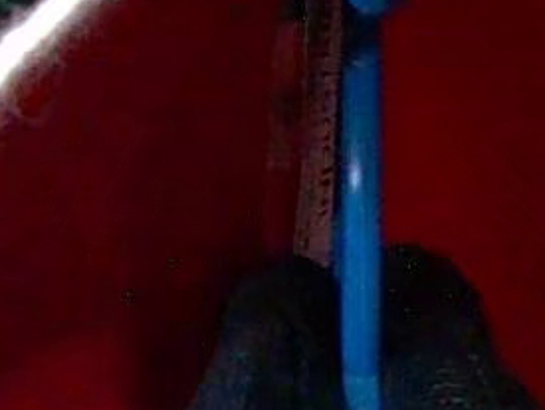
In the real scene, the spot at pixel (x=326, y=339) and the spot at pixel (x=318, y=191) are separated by 2.7 cm, point to point.
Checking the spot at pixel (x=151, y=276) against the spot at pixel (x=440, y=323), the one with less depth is the spot at pixel (x=440, y=323).
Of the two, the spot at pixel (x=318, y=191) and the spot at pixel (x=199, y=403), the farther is the spot at pixel (x=318, y=191).
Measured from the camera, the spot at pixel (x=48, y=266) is 9.3 cm away.
